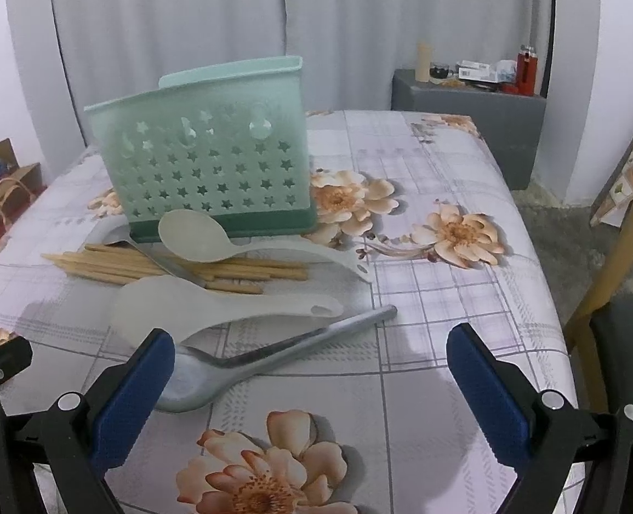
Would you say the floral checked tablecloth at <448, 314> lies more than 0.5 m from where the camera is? No
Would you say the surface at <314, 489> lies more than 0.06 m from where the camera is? Yes
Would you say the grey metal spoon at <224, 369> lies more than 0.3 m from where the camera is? No
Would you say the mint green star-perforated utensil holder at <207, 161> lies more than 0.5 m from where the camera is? No
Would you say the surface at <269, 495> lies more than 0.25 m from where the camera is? No
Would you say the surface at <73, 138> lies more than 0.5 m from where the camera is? Yes
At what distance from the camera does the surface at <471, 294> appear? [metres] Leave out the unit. 0.228
